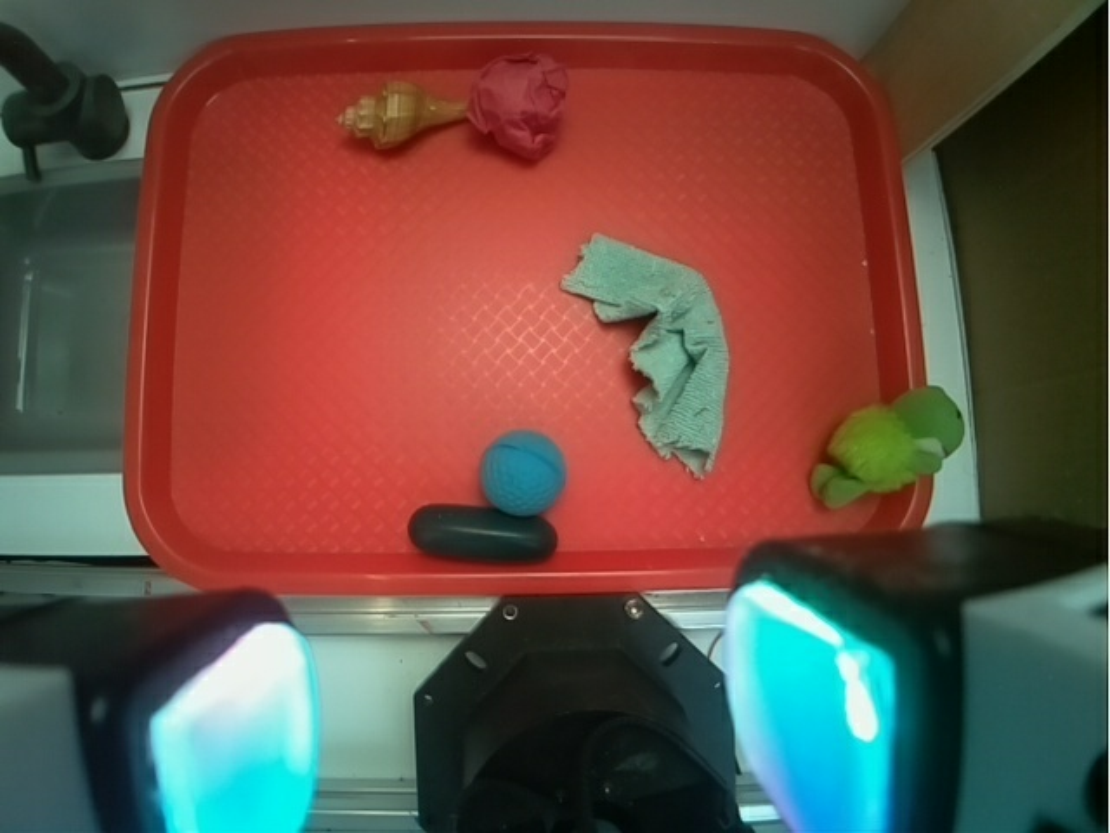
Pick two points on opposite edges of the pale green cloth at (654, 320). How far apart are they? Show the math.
Actual size: about 11.8 cm
Opposite edges: (608, 236), (719, 438)
Size in pixels = sqrt((719 - 608)^2 + (438 - 236)^2) = 230 px
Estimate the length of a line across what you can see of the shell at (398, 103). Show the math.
Actual size: about 2.7 cm
Opposite edges: (390, 84), (412, 137)
Size in pixels = sqrt((412 - 390)^2 + (137 - 84)^2) = 57 px
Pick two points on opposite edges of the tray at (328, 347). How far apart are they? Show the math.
Actual size: about 40.6 cm
Opposite edges: (133, 315), (915, 302)
Size in pixels = sqrt((915 - 133)^2 + (315 - 302)^2) = 782 px
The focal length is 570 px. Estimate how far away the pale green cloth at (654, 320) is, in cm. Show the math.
Depth = focal length * actual size / size in pixels = 570 * 11.8 / 230 = 29.2 cm
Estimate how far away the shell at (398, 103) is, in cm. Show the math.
Depth = focal length * actual size / size in pixels = 570 * 2.7 / 57 = 27.0 cm
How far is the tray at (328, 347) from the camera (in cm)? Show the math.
Depth = focal length * actual size / size in pixels = 570 * 40.6 / 782 = 29.6 cm
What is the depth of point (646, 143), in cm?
31.0
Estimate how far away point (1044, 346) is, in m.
0.261
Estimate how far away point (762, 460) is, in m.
0.295
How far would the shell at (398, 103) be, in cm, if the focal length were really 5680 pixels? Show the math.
Depth = focal length * actual size / size in pixels = 5680 * 2.7 / 57 = 269.1 cm
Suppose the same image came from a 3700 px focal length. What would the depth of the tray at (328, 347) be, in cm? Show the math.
Depth = focal length * actual size / size in pixels = 3700 * 40.6 / 782 = 192.1 cm
